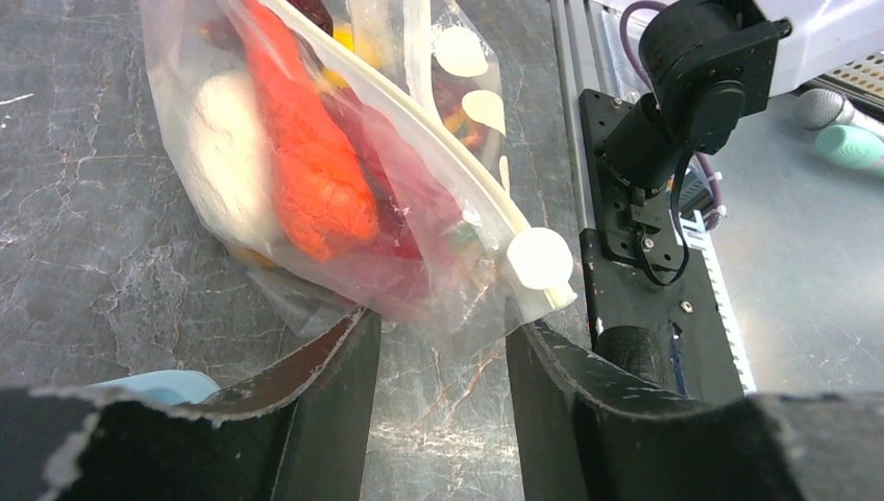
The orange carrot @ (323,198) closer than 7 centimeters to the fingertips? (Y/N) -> Y
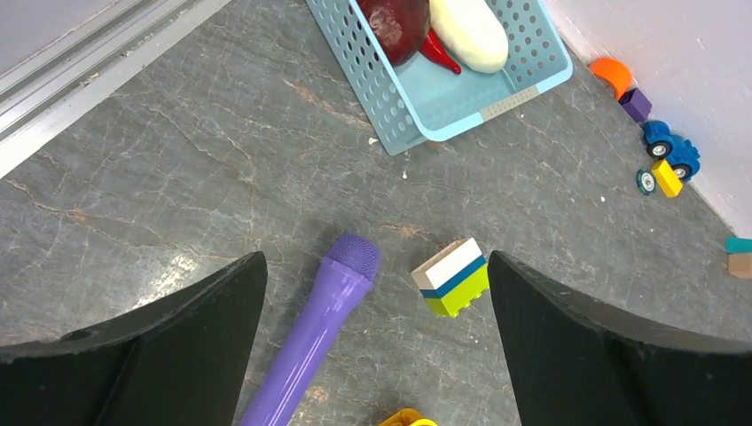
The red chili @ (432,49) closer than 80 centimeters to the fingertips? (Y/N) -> Y
